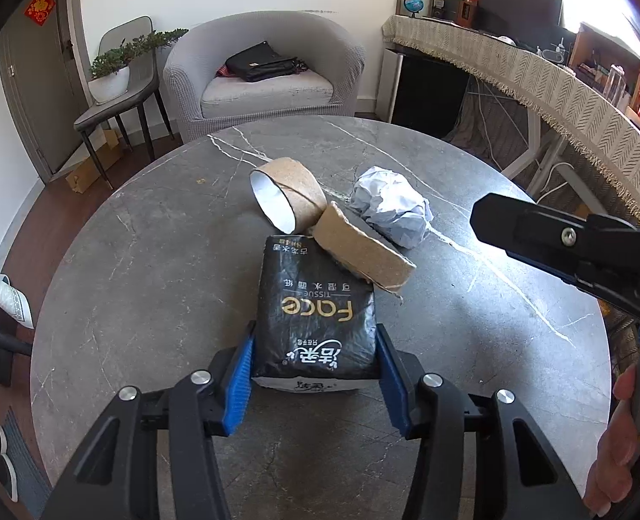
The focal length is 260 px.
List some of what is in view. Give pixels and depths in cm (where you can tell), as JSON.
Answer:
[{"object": "potted plant", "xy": [111, 71]}, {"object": "black tissue pack", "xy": [315, 320], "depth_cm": 10.6}, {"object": "round grey marble tabletop", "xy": [147, 278], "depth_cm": 14.1}, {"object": "round cardboard tape core", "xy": [287, 197], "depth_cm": 13.0}, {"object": "flattened cardboard ring", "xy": [362, 248]}, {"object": "grey armchair", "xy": [268, 97], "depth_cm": 76.5}]

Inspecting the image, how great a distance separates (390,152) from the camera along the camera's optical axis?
233 mm

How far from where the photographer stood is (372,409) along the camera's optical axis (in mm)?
106

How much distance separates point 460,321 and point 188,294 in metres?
0.16

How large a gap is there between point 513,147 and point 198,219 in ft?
4.75

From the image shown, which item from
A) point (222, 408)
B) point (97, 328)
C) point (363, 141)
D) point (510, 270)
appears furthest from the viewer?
point (363, 141)

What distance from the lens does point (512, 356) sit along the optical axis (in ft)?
0.39

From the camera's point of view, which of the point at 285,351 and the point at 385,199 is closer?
the point at 285,351

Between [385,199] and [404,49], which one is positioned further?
[404,49]

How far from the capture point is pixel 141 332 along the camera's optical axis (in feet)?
0.39

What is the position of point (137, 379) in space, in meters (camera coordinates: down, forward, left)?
(0.064, 0.104, 0.097)

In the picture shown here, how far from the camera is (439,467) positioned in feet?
0.14

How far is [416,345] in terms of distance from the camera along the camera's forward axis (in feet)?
0.41

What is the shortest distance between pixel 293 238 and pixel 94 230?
0.609ft

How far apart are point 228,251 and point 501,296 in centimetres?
18.1

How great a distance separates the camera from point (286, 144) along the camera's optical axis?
23.1 centimetres

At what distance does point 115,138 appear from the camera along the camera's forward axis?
1085 mm

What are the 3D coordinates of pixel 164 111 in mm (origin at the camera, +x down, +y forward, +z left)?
(-827, 1091, 858)
